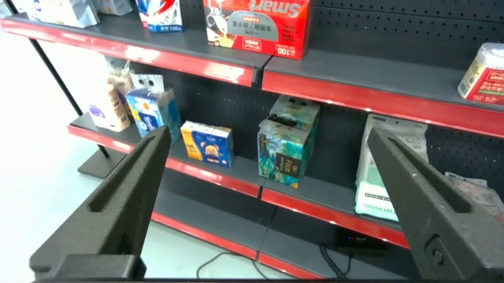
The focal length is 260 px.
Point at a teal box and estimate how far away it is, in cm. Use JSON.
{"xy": [153, 104], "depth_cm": 80.6}
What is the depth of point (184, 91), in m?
1.03
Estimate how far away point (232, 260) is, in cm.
110.1
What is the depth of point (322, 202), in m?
0.76
